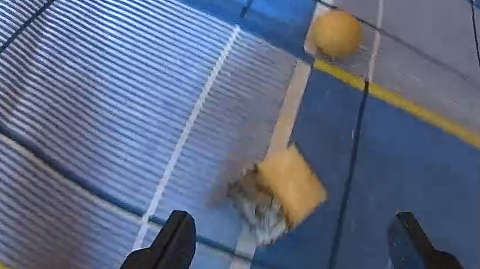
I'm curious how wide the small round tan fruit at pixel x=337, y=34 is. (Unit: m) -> 0.027
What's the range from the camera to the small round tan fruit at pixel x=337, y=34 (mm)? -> 183
